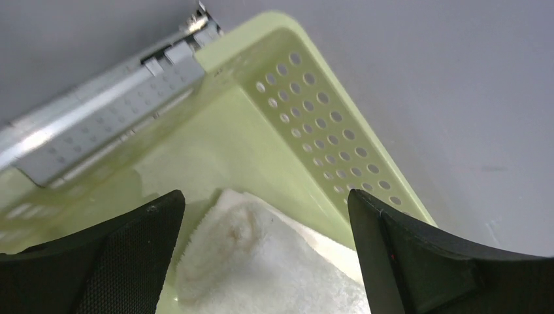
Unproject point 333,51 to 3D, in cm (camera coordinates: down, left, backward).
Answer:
(-7.0, -3.4, -18.0)

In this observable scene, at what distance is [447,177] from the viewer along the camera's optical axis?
0.185 meters

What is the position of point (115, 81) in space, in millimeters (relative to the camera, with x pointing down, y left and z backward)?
(-58, 120, -206)

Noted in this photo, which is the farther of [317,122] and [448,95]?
[317,122]

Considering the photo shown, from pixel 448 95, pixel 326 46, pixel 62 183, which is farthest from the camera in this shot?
pixel 326 46

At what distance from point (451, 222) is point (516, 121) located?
0.099 metres

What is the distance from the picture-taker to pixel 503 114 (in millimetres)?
137

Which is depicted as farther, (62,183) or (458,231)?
(458,231)

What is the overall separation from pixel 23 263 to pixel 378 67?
0.173m

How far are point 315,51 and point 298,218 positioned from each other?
0.133 m

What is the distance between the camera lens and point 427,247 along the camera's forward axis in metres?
0.075

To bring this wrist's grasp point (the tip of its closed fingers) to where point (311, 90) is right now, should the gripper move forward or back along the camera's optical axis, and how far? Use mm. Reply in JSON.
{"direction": "forward", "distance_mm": 27}

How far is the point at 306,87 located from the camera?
0.177 m

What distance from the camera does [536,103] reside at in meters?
0.125

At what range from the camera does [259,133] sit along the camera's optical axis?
226mm

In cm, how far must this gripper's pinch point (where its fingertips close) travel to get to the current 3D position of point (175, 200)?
4.5

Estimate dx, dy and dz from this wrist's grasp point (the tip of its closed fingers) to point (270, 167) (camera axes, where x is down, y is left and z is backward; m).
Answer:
(-0.013, 0.000, -0.079)

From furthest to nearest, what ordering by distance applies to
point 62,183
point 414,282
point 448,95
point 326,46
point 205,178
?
point 205,178
point 326,46
point 448,95
point 62,183
point 414,282

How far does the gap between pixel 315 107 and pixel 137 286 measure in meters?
0.137

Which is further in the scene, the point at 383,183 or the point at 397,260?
the point at 383,183

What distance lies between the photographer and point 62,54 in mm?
165

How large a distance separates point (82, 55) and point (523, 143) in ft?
0.837

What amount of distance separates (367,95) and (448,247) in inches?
5.11

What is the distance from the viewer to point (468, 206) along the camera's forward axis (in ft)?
0.617

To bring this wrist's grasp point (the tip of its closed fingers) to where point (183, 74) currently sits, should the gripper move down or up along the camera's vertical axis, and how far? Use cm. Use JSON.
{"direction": "up", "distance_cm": 5.4}

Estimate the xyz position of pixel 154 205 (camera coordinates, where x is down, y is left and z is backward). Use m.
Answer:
(0.019, 0.052, -0.117)

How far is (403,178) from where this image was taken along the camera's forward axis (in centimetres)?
18.7
